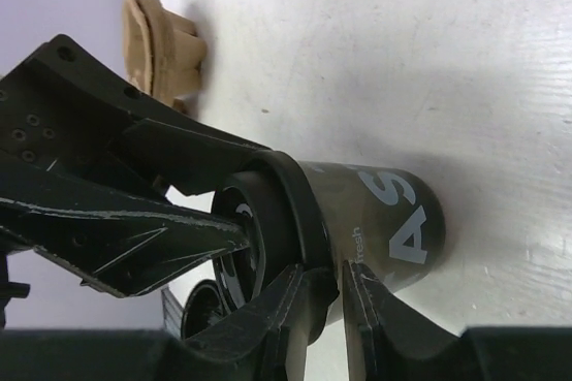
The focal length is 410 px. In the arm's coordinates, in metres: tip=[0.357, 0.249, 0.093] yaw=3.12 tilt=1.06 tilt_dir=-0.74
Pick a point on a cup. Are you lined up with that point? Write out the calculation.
Cup: at (398, 226)
Going straight down, the gripper lands at: (323, 254)
Offset right in the image ~ -0.008 m, ignoring height (the point only appears right of the landing spot because of the viewpoint)
Offset up in the image ~ 0.000 m
Image right, in the arm's axes = (cos(yaw), sin(yaw)) = (cos(3.12), sin(3.12)) = (-1.000, 0.022)
Image up, in the arm's axes = (-sin(yaw), cos(yaw)) = (-0.022, -1.000)
Move = offset right * image right + offset up * image up = -0.008 * (-1.000, 0.022) + 0.000 * (-0.022, -1.000) = (0.008, 0.000) m
Goal = tip + move = (0.357, 0.249) + (0.008, 0.000) = (0.365, 0.249) m
Distance to move = sqrt(0.008**2 + 0.000**2) = 0.008 m
Lined up (within 0.02 m)? 0.008 < 0.02, so yes
